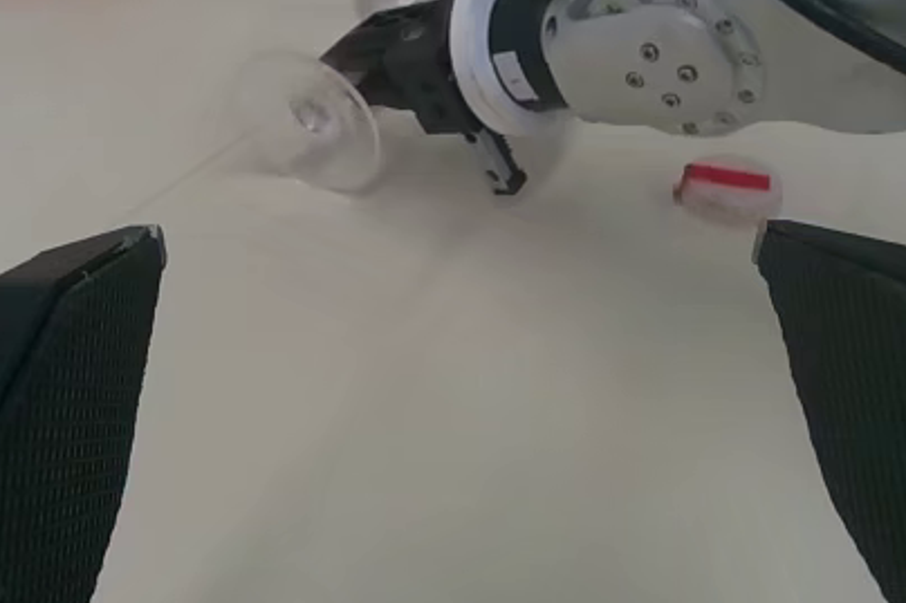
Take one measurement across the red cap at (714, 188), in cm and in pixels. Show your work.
Physical span ~ 4.1 cm
Edge pixels: (676, 184), (781, 197)
Apparent span = sqrt((781 - 676)**2 + (197 - 184)**2) = 106 px
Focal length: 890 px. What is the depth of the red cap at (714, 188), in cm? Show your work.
Distance = focal length * physical span / apparent span = 890 * 4.1 / 106 = 34.4 cm
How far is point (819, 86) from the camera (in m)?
0.231
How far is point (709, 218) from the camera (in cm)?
34.4
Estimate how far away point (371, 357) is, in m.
0.291
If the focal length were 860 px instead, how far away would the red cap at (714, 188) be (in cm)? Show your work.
Distance = focal length * physical span / apparent span = 860 * 4.1 / 106 = 33.3 cm
